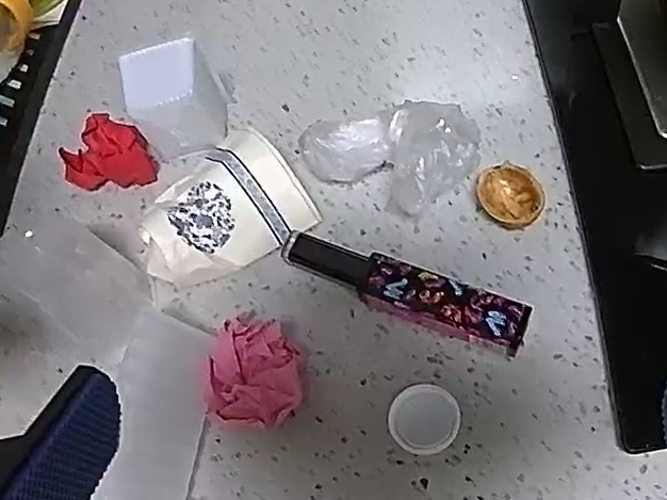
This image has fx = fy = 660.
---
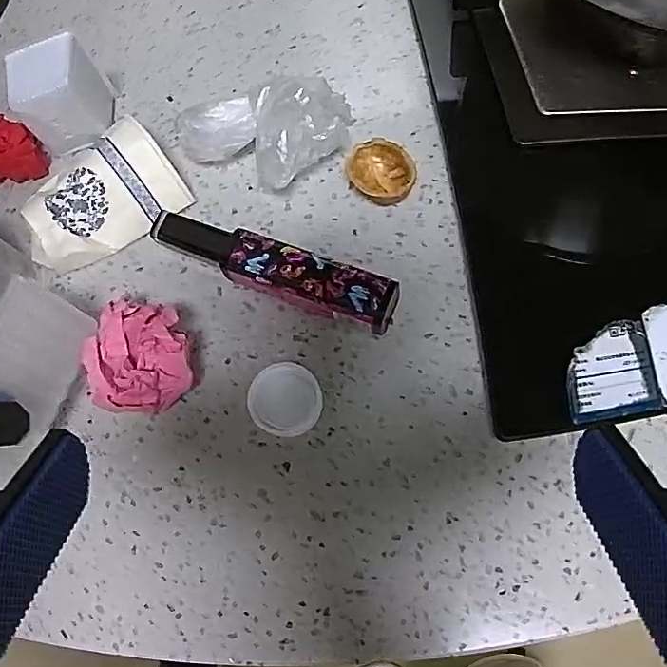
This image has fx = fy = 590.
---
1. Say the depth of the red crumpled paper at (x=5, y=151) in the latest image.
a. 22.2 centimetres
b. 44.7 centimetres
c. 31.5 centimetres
c
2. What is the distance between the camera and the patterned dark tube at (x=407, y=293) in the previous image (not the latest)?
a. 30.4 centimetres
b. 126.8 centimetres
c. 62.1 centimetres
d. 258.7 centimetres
a
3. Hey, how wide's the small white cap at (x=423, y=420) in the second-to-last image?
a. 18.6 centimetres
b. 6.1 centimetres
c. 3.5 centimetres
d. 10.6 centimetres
c
